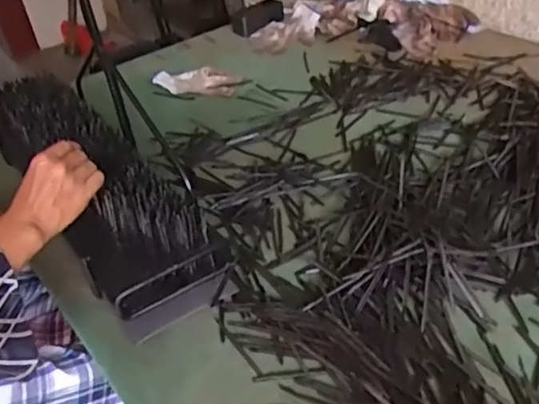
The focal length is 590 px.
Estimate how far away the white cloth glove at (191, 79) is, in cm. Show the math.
Endpoints: (151, 79), (241, 82)
Physical size ≈ 18.6 cm
Size in pixels = √((241 − 151)² + (82 − 79)²) = 90 px
Distance from the camera = focal length × physical size ÷ size in pixels = 590 × 18.6 ÷ 90 = 121.9 cm
